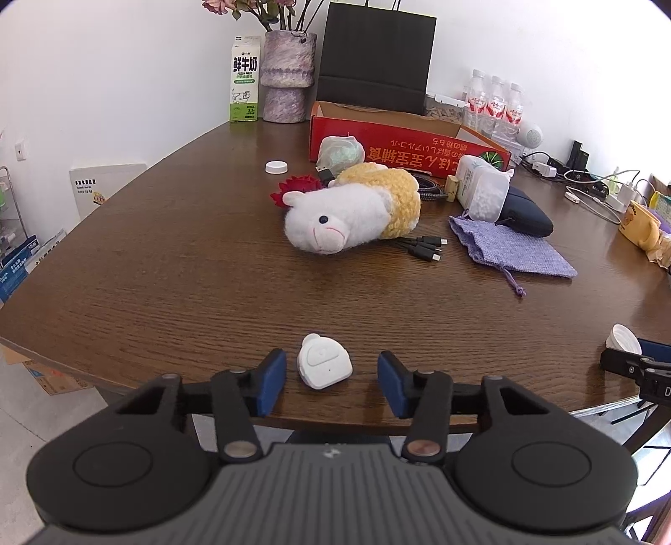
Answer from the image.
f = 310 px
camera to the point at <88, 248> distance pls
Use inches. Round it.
I'd estimate 9 in.
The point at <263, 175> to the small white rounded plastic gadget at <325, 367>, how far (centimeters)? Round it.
31 cm
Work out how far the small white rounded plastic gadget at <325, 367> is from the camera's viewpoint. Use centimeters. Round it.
Maybe 16 cm.
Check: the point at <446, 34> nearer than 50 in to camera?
yes
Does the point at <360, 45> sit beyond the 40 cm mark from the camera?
yes
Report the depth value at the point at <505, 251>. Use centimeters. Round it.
I'd say 29 cm.
